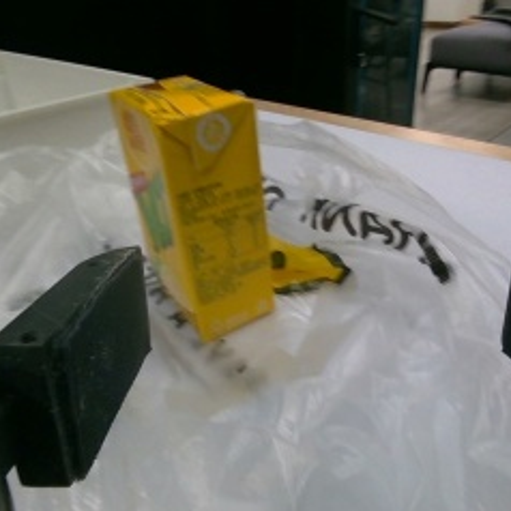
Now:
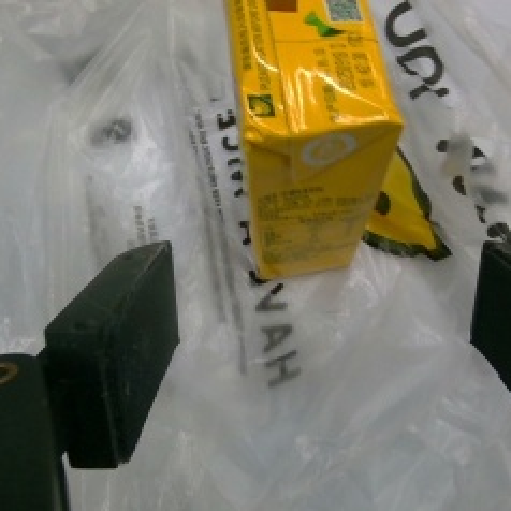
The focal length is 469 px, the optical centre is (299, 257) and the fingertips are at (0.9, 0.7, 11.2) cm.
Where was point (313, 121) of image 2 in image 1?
[195, 109]
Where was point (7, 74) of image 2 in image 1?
out of view
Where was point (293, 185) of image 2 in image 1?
[199, 181]
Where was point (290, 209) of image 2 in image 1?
[203, 208]
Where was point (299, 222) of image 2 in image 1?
[214, 223]
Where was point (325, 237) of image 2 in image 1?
[240, 248]
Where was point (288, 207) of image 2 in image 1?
[201, 206]
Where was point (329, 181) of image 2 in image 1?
[224, 173]
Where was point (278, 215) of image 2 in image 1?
[195, 216]
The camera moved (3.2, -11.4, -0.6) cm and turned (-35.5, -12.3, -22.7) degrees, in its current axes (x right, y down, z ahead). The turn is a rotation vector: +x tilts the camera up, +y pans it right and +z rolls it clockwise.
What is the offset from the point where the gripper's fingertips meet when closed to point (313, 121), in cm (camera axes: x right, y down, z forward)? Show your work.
In image 1: (195, 109)
Lens distortion: small
With the camera's turn undone = (195, 109) rotated by (35.5, 12.3, 22.7) degrees = (453, -382)
Shift in y = -382 - 121 = -503 px
Pixels from centre = -382 - 257 = -639 px
Depth = (focal length × move down - pixels from centre × move ahead) / shift = (469 × (-11.4) - (-639) × (-0.6)) / (-503) = (-5346.6 - 383.4) / (-503) = -5730 / (-503) = 11.4 cm
Right of the camera = (x - centre x) × depth / focal length = (313 - 299) × 11.4 / 469 = 0.3 cm
Down from the camera = (y - centre y) × depth / focal length = (121 - 257) × 11.4 / 469 = -3.3 cm
Offset = (right, down, depth) - fingertips = (0.3, -3.3, 11.4) - (0.9, 0.7, 11.2) = (-0.6, -4.0, 0.2) cm
Is that point where the fingertips would close? no
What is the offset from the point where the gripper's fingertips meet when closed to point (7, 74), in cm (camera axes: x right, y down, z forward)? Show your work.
In image 1: out of view, so can't triangulate
Estimated depth ≈ 18.7 cm
Right of the camera ≈ -11.8 cm
Down from the camera ≈ -7.4 cm
Offset = (right, down, depth) - fingertips = (-11.8, -7.4, 18.7) - (0.9, 0.7, 11.2) = (-12.7, -8.1, 7.5) cm
Is that point where the fingertips would close? no
